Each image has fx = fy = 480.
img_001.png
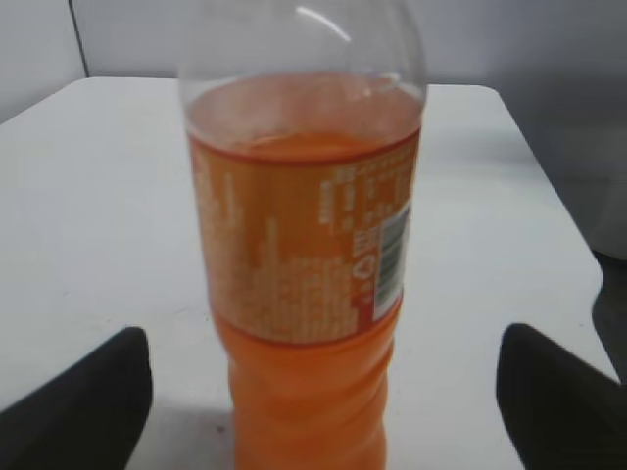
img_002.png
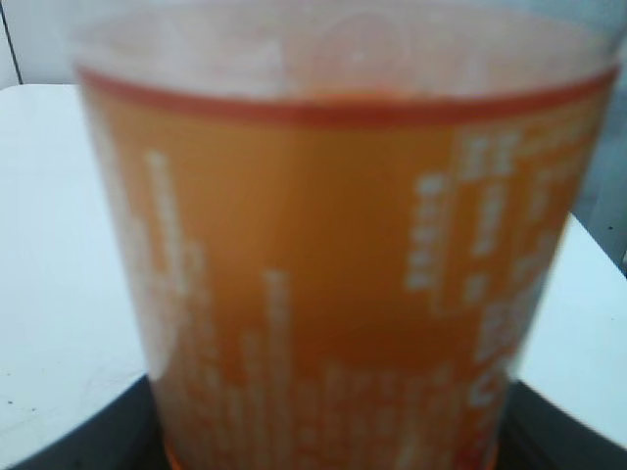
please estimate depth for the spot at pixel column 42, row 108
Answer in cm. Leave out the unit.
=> 54.2
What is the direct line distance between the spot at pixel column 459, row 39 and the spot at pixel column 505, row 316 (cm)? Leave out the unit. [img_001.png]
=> 45.2
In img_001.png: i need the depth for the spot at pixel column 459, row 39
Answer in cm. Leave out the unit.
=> 63.5
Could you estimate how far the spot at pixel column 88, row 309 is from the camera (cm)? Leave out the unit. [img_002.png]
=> 26.6
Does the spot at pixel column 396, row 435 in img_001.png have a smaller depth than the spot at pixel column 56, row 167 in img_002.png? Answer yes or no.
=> yes
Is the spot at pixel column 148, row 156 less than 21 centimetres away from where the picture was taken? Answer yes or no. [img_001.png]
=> no
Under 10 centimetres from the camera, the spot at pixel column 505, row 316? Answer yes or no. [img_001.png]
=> no
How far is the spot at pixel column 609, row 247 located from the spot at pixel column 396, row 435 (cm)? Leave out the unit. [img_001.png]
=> 69.5
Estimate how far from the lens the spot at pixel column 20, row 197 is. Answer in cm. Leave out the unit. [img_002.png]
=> 37.0
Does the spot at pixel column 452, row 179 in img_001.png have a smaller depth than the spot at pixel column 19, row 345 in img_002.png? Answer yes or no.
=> no
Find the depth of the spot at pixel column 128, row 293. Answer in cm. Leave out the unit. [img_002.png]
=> 27.6
